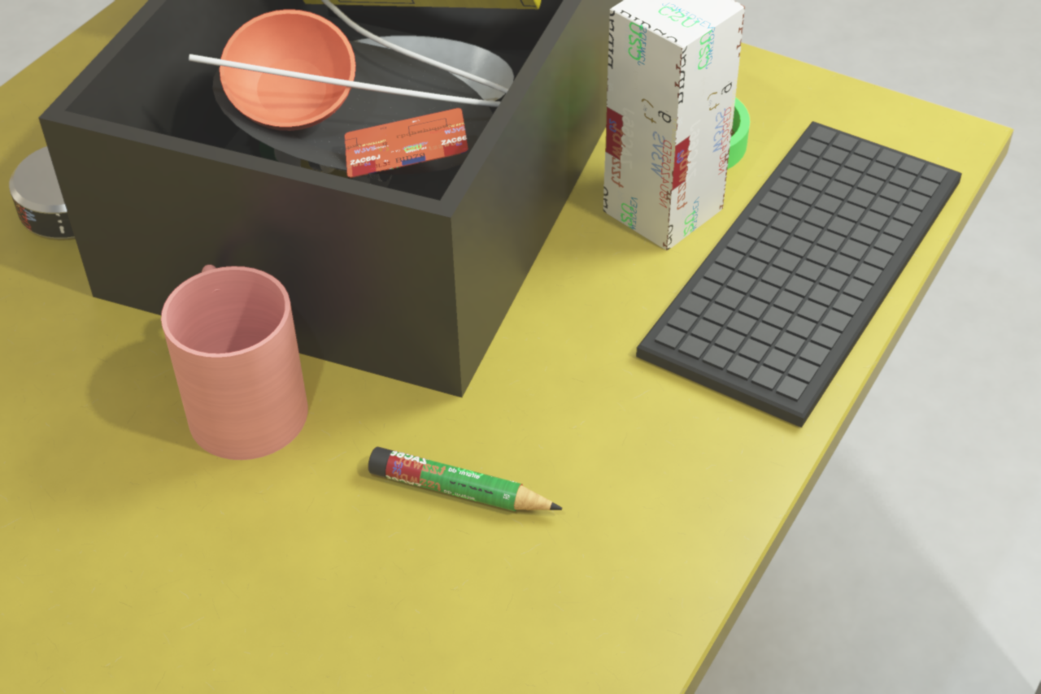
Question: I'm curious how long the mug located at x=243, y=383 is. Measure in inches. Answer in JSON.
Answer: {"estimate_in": 5.1}

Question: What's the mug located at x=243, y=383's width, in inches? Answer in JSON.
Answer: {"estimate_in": 3.2}

